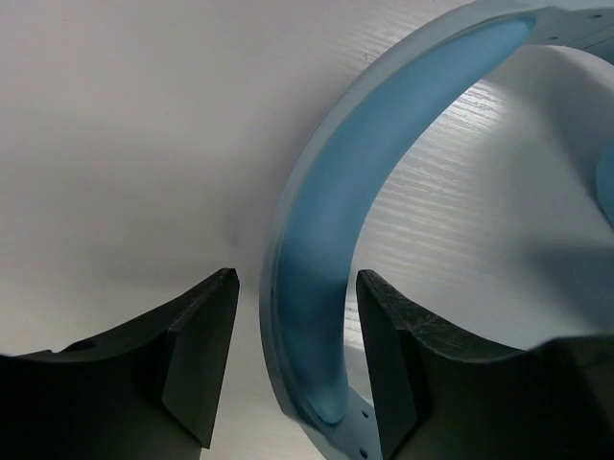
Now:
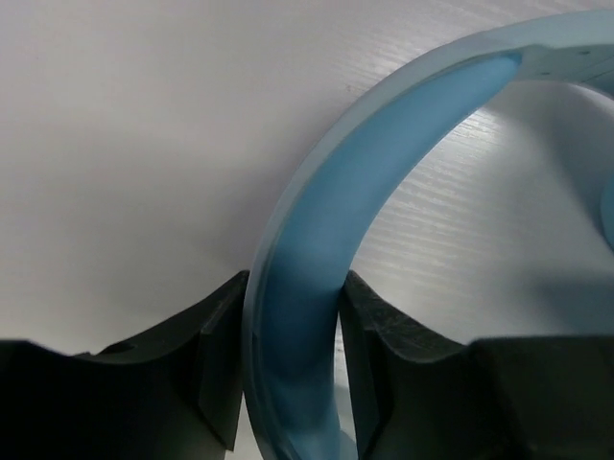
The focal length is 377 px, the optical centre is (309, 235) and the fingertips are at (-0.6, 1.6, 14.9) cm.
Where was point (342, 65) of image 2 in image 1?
[346, 35]
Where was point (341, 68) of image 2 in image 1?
[344, 39]
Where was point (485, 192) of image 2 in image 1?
[482, 165]
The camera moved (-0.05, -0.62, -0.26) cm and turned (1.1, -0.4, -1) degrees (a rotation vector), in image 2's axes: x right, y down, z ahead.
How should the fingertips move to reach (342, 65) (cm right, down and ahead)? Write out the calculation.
Same point in image 1: (346, 35)
Lens distortion: small
With the camera's turn undone = (346, 35) rotated by (-1.1, 0.4, 1) degrees = (352, 45)
Shift in y = 45 - 65 = -20 px
Pixels from centre = 45 - 235 = -190 px
Depth = (focal length * move down - pixels from centre * move ahead) / shift = (377 * (-0.62) - (-190) * (-0.26)) / (-20) = (-233.74 - 49.4) / (-20) = -283.14 / (-20) = 14.2 cm
Right of the camera = (x - centre x) * depth / focal length = (342 - 309) * 14.2 / 377 = 1.2 cm
Down from the camera = (y - centre y) * depth / focal length = (65 - 235) * 14.2 / 377 = -6.4 cm
Offset = (right, down, depth) - fingertips = (1.2, -6.4, 14.2) - (-0.6, 1.6, 14.9) = (1.8, -8.0, -0.7) cm
Between the fingers? no
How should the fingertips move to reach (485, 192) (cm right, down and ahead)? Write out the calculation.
Same point in image 1: (482, 165)
Lens distortion: small
With the camera's turn undone = (482, 165) rotated by (-1.1, 0.4, 1) degrees = (486, 175)
Shift in y = 175 - 192 = -17 px
Pixels from centre = 175 - 235 = -60 px
Depth = (focal length * move down - pixels from centre * move ahead) / shift = (377 * (-0.62) - (-60) * (-0.26)) / (-17) = (-233.74 - 15.6) / (-17) = -249.34 / (-17) = 14.7 cm
Right of the camera = (x - centre x) * depth / focal length = (485 - 309) * 14.7 / 377 = 6.9 cm
Down from the camera = (y - centre y) * depth / focal length = (192 - 235) * 14.7 / 377 = -1.7 cm
Offset = (right, down, depth) - fingertips = (6.9, -1.7, 14.7) - (-0.6, 1.6, 14.9) = (7.5, -3.3, -0.2) cm
Between the fingers? no
